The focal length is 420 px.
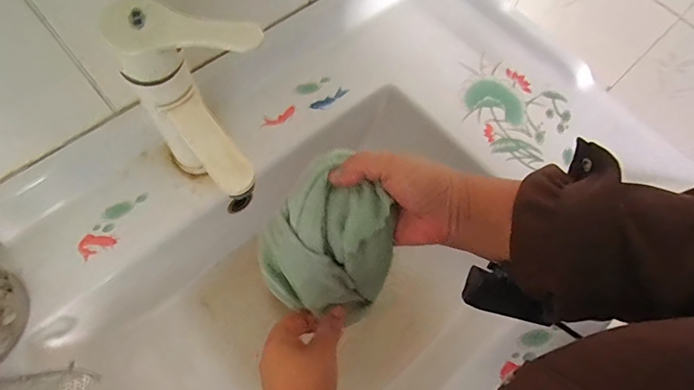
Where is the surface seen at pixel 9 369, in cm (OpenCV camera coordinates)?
(-29.2, 15.1, 36.5)

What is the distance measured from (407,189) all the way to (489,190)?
0.199ft

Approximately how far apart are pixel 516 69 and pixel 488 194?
27.2 centimetres

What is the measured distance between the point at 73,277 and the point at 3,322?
0.10 metres

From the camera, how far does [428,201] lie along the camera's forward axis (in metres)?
0.33

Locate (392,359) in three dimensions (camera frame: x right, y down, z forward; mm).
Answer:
(56, 201, 516)

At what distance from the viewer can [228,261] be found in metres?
0.53

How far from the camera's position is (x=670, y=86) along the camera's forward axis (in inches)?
28.51

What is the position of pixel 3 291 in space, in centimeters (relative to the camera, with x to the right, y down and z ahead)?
(-29.0, 8.2, 35.5)

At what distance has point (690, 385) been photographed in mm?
184

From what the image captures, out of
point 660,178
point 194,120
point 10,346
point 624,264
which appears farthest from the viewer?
point 660,178

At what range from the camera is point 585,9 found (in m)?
0.80

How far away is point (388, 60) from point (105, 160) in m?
0.34

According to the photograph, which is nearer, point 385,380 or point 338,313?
point 338,313

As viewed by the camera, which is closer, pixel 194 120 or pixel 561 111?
pixel 194 120

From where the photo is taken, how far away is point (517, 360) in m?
0.38

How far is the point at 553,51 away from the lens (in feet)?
1.62

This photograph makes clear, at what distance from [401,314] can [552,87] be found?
1.072ft

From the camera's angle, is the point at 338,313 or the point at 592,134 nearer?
the point at 338,313

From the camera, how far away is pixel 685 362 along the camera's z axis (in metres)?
0.19

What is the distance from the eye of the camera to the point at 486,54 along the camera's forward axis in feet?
1.71

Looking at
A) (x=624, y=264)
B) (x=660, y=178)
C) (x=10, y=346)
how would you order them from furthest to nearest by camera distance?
(x=660, y=178) → (x=10, y=346) → (x=624, y=264)

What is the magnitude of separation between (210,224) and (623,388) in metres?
0.44
